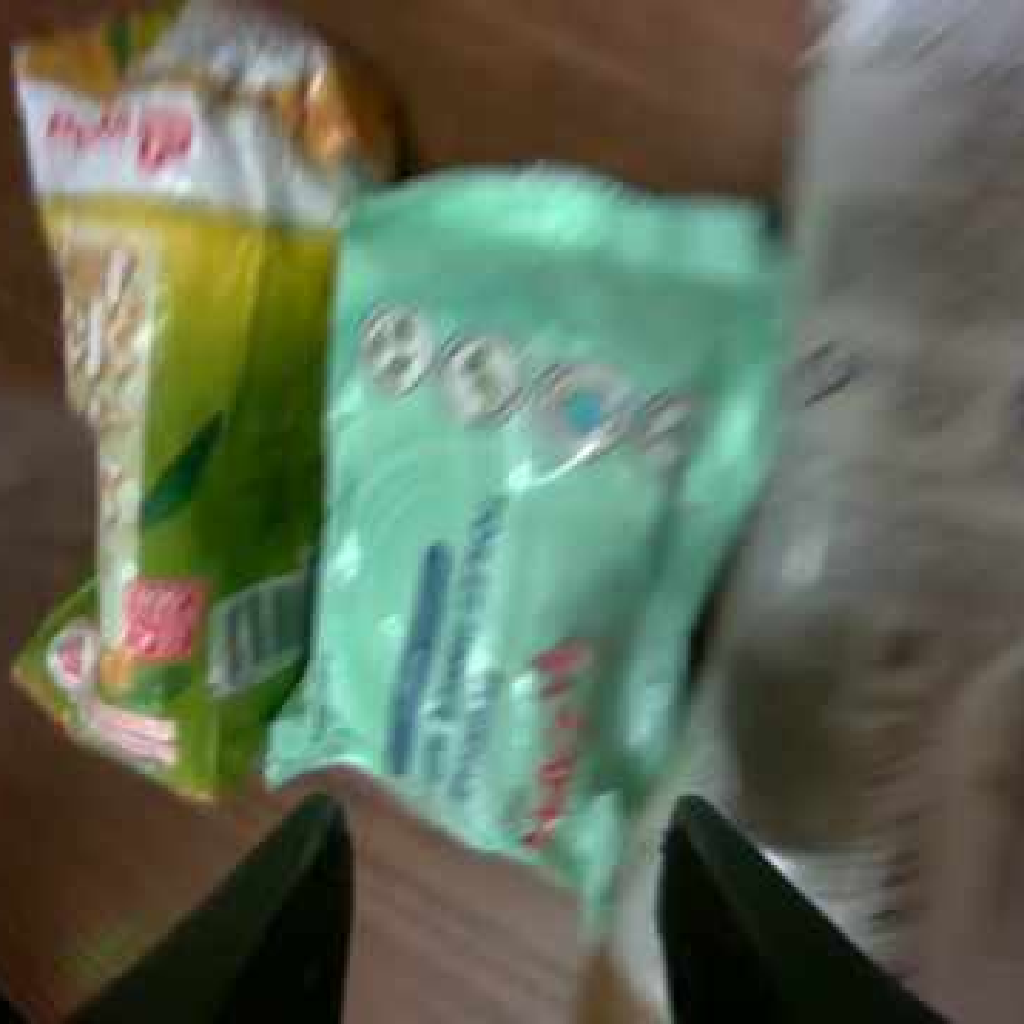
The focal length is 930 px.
The longest side of the packet seen at 556,339 is approximately 0.110 m.
From the image, the width of the packet seen at 556,339 is estimated at 0.064 m.
